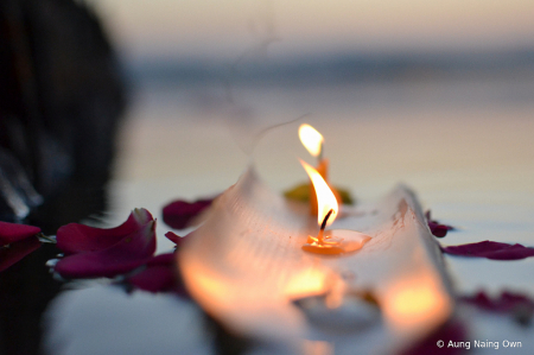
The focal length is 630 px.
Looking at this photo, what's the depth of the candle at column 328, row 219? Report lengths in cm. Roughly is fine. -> 24
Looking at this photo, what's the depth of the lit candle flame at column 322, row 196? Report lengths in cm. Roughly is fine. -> 24
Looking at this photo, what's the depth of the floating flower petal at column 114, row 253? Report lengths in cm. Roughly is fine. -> 24
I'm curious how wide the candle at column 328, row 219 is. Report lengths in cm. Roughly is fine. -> 2
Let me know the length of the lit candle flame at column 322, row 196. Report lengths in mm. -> 26
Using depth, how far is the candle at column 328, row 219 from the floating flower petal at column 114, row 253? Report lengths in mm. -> 80
